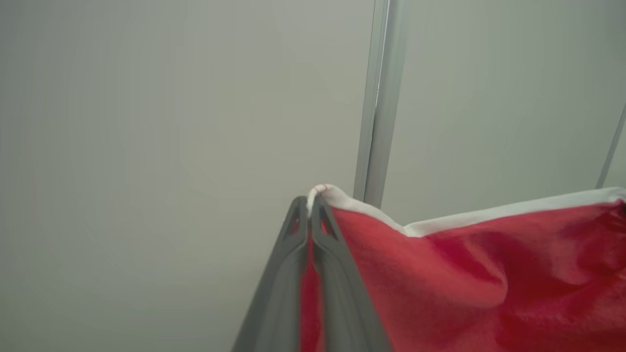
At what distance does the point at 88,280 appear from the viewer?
344mm

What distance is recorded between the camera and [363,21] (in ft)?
1.256

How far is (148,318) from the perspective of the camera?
393 mm

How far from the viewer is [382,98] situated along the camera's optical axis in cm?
43.4

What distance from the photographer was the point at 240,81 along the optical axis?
0.359 metres

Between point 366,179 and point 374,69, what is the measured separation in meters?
0.201

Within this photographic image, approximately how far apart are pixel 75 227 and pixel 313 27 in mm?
451

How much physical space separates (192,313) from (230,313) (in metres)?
0.066

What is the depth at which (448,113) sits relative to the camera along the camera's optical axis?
0.461 meters

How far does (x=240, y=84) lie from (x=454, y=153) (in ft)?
1.409

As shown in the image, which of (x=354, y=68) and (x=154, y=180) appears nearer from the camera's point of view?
(x=154, y=180)

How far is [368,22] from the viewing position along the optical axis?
0.385m

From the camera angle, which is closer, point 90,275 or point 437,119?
point 90,275

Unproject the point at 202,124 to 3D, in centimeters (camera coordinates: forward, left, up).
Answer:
(35.4, 16.2, 9.2)

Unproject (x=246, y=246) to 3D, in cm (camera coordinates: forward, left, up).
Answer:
(43.3, 11.9, -10.7)

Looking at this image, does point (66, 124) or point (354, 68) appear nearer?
point (66, 124)

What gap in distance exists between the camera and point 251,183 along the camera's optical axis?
0.407 metres
